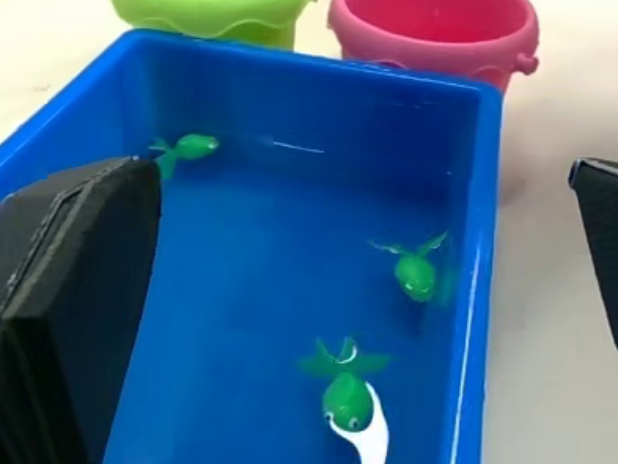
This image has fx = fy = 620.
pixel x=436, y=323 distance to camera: 24.5 cm
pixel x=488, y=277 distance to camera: 19.6 cm
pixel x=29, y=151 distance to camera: 23.5 cm
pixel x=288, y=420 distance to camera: 21.6 cm
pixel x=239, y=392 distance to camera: 22.3 cm
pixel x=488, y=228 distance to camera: 21.0 cm
